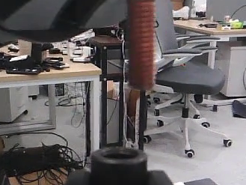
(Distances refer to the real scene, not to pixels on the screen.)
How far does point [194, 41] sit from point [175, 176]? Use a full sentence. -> The direct distance between point [175, 176] and point [194, 41] works out to 3.8 ft.
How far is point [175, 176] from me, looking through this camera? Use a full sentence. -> In camera coordinates, point [175, 176] has a depth of 7.2 ft.
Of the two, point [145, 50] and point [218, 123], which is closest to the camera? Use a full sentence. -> Comparing how far point [145, 50] and point [218, 123] are from the camera, the nearer is point [145, 50].
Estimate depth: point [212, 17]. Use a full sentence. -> Relative to the camera, point [212, 17] sits at a depth of 12.0 ft.
